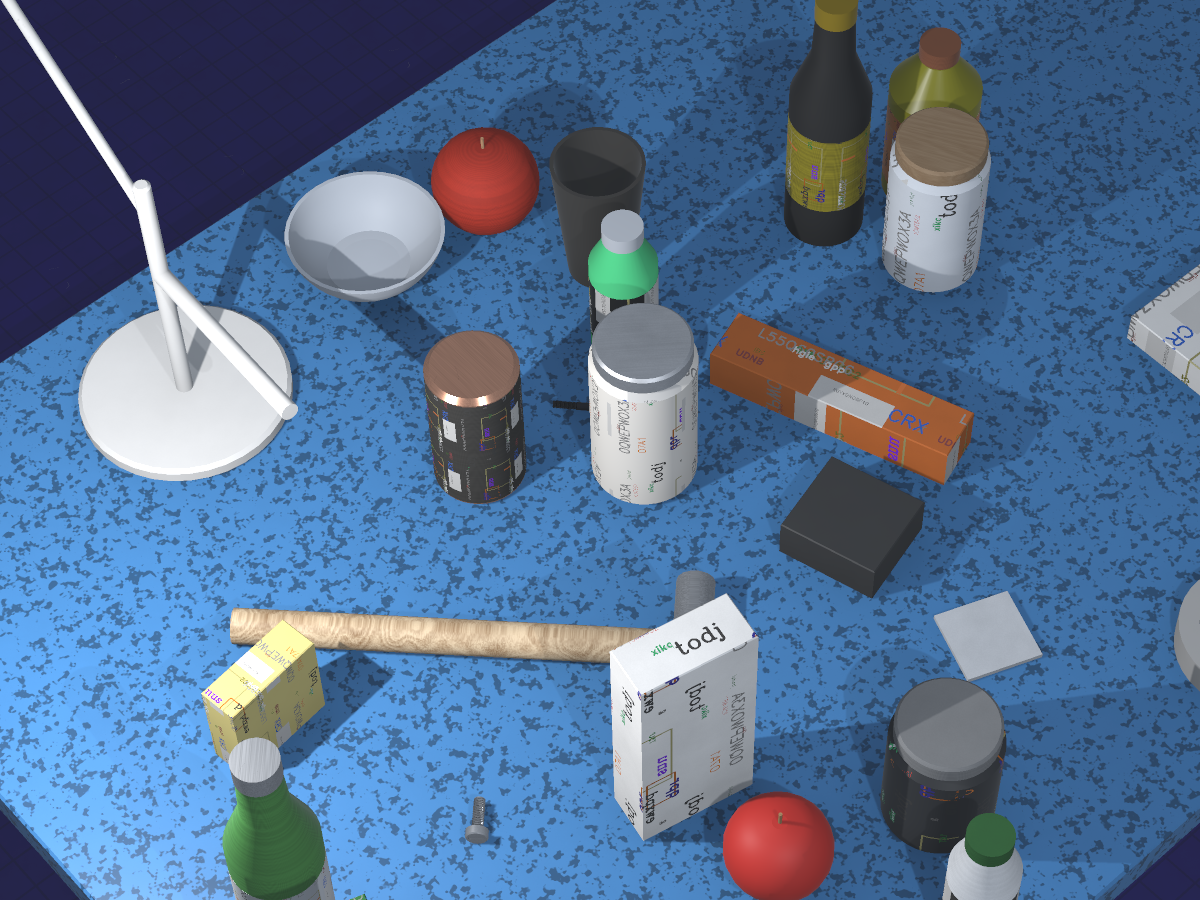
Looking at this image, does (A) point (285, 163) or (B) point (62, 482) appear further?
(A) point (285, 163)

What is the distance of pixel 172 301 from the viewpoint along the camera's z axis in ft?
6.806

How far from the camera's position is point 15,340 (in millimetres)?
3260

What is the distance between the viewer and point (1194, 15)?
2.375 meters

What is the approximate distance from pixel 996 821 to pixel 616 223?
533 mm

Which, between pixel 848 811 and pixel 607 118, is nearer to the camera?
pixel 848 811

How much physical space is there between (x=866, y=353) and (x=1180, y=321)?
228mm

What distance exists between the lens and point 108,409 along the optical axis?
214.6 cm

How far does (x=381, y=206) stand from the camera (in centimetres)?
225.1

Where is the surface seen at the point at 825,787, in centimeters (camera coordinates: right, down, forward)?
(14.9, 22.3, 196.7)

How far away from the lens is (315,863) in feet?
5.882

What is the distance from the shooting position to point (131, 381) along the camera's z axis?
7.090 ft

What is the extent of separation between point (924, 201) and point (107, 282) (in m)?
1.413

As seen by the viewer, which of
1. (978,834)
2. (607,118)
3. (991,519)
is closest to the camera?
(978,834)

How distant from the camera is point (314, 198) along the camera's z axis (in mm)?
2233

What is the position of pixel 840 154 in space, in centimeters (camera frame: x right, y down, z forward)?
(17.4, -21.4, 215.9)

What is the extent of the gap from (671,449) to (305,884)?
431 mm

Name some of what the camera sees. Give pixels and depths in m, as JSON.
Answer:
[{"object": "jar", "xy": [643, 403], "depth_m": 2.002}, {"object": "hammer", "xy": [462, 630], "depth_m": 2.015}]
